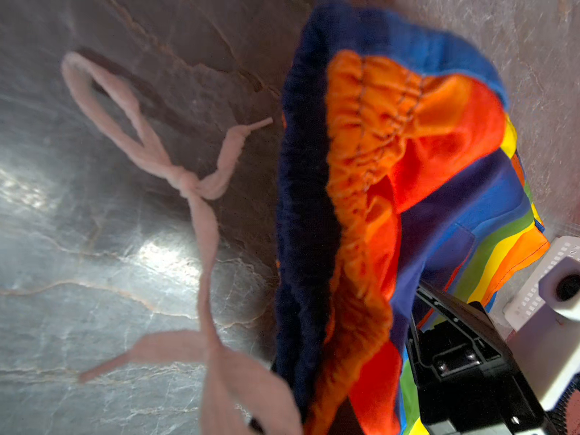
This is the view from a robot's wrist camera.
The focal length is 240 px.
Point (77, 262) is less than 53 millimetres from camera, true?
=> No.
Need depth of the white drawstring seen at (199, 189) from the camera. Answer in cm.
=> 11.0 centimetres.
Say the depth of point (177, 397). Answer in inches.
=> 6.0 inches.
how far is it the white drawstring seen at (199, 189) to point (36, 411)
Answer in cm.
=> 11.8 centimetres.
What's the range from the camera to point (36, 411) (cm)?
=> 11.5 centimetres.
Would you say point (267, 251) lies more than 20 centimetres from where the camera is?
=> No.
